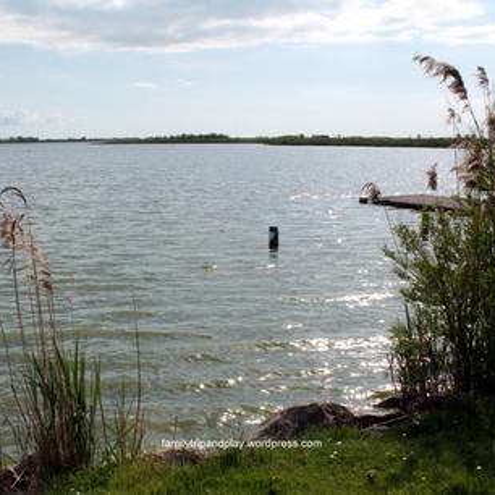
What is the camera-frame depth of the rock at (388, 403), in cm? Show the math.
Edge pixels: (374, 405), (402, 404)
Physical size across the line of sight ≈ 31.3 cm
Size in pixels = √((402 − 374)² + (405 − 404)²) = 28 px
Focal length ≈ 770 px
Distance from the camera = focal length × physical size ÷ size in pixels = 770 × 31.3 ÷ 28 = 860.8 cm
